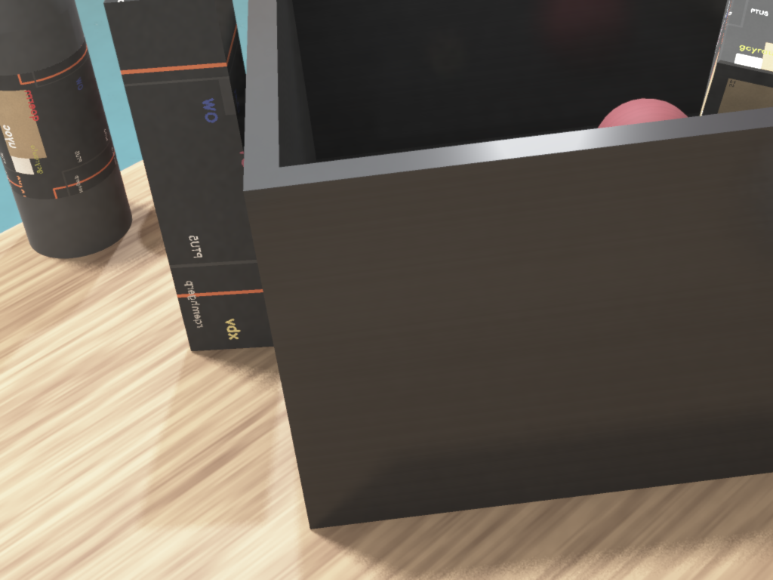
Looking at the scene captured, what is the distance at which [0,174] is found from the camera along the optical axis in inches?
103.42

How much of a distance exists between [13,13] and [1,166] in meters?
2.135

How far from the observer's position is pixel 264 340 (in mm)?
621

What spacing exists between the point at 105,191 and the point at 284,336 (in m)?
0.266

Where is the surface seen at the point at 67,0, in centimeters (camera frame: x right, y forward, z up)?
(-16.1, 63.5, 14.6)

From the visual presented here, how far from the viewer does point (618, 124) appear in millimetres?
654

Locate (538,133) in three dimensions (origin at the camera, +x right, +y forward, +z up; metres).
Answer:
(0.091, 0.752, 0.094)

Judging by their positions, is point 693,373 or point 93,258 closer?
point 693,373

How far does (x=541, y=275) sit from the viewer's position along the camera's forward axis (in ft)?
1.490

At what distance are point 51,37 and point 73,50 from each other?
1.7cm

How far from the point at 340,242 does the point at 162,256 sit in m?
0.278

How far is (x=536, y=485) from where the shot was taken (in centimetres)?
52.1

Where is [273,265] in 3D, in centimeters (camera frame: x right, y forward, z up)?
(-4.0, 44.2, 0.9)

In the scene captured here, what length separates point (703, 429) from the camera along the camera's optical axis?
508mm

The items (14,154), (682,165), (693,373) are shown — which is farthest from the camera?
(14,154)

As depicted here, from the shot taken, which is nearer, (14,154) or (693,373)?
(693,373)

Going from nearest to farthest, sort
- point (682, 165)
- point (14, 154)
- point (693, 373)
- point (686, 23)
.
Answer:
1. point (682, 165)
2. point (693, 373)
3. point (14, 154)
4. point (686, 23)

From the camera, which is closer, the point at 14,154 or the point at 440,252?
the point at 440,252

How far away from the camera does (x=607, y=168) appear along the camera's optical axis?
428mm

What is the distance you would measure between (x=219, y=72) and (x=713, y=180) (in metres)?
0.214

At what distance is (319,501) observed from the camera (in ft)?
1.696

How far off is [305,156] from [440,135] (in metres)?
0.147

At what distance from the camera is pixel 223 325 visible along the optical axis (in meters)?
0.615
